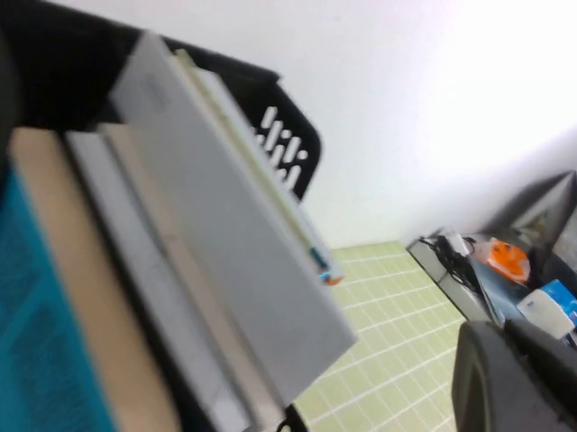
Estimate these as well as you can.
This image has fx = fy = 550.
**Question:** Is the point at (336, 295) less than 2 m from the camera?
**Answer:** Yes

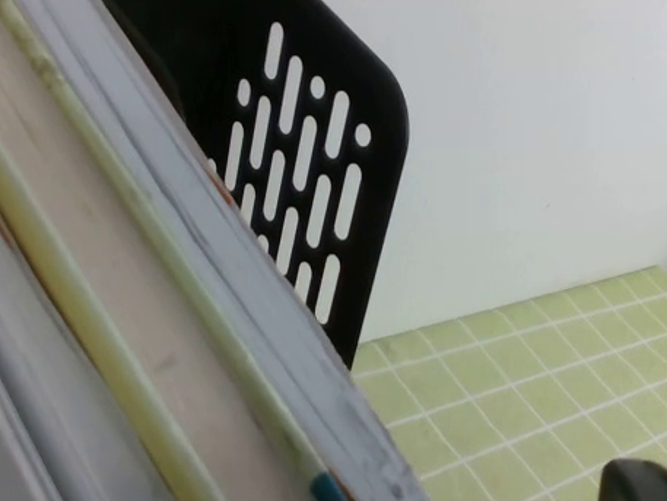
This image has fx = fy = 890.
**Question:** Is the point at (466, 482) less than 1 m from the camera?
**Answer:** Yes

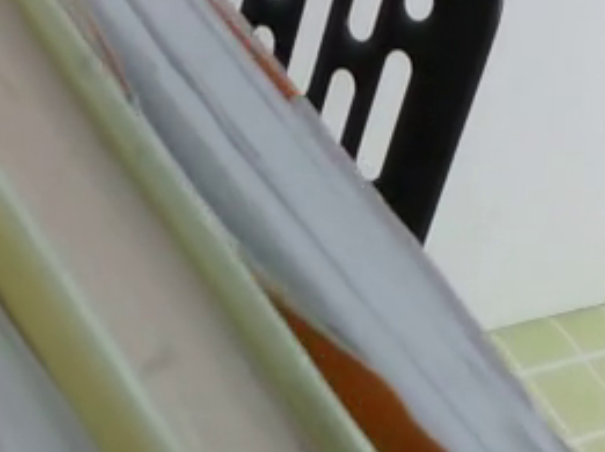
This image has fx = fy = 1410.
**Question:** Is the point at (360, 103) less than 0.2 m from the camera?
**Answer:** No

